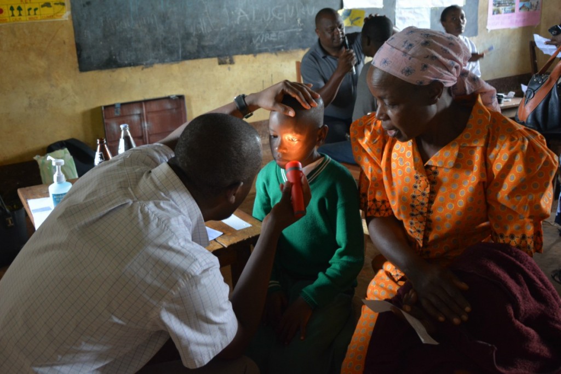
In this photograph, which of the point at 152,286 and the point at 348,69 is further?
the point at 348,69

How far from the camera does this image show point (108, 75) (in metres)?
5.06

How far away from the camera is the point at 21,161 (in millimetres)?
4812

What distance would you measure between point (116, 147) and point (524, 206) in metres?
4.50

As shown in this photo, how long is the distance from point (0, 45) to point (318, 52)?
2720mm

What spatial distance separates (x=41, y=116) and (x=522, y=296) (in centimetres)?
455

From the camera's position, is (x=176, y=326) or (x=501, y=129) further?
(x=501, y=129)

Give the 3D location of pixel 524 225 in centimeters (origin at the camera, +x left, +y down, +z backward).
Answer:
(-75, 12, -160)

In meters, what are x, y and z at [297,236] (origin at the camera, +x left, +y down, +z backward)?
(-0.07, 0.19, -2.05)

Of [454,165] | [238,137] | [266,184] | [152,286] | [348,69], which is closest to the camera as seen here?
[152,286]

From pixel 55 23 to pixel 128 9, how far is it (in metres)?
0.69

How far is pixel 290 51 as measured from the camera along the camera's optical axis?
20.4 feet

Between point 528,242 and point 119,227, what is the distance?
1.20 m

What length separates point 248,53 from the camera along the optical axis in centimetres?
591

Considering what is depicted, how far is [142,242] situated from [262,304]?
1.54 feet

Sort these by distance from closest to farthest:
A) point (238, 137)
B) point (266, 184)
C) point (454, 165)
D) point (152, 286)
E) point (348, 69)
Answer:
point (152, 286)
point (238, 137)
point (454, 165)
point (266, 184)
point (348, 69)

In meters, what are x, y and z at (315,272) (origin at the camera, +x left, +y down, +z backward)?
(-0.14, 0.34, -2.07)

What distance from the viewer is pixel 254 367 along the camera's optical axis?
1.65 meters

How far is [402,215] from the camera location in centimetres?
183

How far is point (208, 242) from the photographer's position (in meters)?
1.67

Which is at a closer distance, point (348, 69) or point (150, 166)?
point (150, 166)

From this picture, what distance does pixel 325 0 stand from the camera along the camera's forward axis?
20.6 feet

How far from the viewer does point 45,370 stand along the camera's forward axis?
125 cm
